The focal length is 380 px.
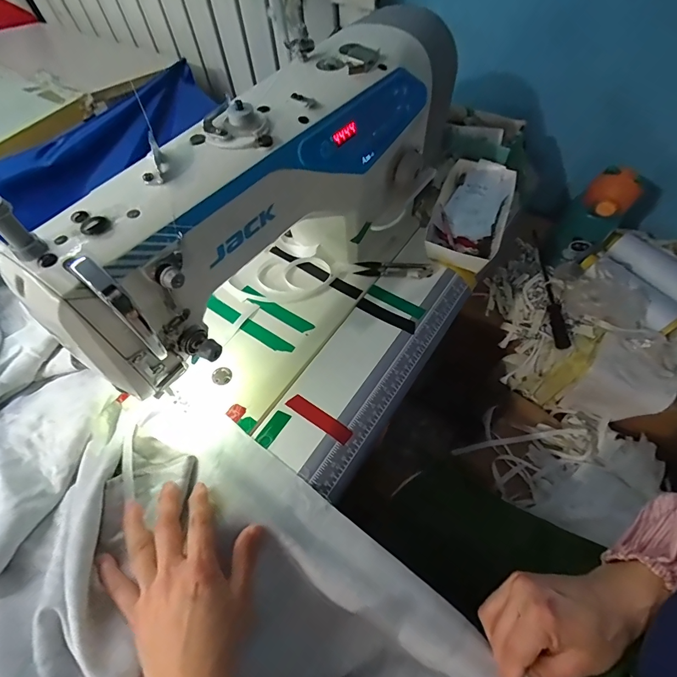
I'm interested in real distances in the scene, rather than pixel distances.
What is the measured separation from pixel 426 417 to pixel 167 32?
128.6cm

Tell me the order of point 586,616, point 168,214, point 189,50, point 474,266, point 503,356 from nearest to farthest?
point 168,214 < point 586,616 < point 474,266 < point 503,356 < point 189,50

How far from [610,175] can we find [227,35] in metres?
0.87

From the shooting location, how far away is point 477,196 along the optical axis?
23.10 inches

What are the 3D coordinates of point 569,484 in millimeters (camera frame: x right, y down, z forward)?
(379, 240, 624)

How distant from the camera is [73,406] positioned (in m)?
0.39

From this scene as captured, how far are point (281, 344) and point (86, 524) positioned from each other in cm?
24.9

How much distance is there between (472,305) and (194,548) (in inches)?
23.16

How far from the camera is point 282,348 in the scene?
455 millimetres

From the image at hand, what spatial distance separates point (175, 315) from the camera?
0.954 ft

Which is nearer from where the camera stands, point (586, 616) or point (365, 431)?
point (586, 616)

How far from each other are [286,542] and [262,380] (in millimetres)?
169

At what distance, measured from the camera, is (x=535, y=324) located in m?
0.68

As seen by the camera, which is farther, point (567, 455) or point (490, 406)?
point (490, 406)

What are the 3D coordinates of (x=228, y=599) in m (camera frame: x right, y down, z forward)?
(-0.084, 0.199, 0.290)

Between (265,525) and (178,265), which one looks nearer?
(178,265)

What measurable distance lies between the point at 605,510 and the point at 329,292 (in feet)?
1.79

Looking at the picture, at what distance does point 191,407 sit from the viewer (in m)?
0.42

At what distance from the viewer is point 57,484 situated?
363 millimetres

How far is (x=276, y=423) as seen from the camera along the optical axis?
0.40 metres

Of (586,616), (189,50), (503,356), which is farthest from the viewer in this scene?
(189,50)

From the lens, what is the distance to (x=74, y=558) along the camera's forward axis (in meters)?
0.30

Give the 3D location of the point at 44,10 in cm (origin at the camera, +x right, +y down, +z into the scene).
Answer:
(-88.9, -99.1, 114.9)
